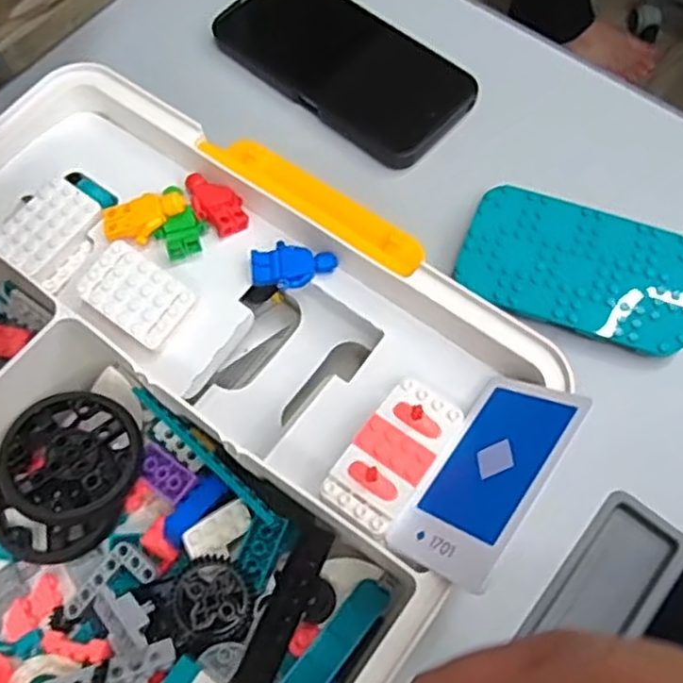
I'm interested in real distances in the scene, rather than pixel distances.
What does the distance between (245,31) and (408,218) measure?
0.575 ft

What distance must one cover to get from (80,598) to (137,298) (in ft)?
0.443

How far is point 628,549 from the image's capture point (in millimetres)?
338

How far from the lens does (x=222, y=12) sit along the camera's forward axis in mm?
468

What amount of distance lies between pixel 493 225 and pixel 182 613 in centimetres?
25.0

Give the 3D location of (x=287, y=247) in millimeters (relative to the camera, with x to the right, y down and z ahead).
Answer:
(-25, -44, 334)

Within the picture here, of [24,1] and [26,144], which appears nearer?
[26,144]

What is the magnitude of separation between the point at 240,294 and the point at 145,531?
0.118 meters

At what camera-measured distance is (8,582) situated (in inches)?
13.07

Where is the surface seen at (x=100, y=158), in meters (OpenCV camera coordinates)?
(-0.124, -0.095, 0.367)

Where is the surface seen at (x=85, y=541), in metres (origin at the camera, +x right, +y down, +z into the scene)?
(-0.117, 0.091, 0.332)

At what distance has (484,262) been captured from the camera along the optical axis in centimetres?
38.2

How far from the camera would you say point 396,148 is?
422 mm

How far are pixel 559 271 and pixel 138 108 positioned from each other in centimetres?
23.5

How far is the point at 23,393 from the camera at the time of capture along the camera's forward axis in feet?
1.095

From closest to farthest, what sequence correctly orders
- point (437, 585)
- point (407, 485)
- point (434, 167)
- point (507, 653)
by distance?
1. point (507, 653)
2. point (437, 585)
3. point (407, 485)
4. point (434, 167)

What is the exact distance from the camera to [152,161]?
367 mm

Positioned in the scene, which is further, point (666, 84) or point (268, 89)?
point (666, 84)

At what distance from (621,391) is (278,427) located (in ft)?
0.586

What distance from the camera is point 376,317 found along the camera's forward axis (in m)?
0.327

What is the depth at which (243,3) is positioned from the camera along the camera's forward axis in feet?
1.546

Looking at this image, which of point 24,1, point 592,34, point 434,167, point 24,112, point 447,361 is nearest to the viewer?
point 447,361

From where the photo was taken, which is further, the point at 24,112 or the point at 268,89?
the point at 268,89
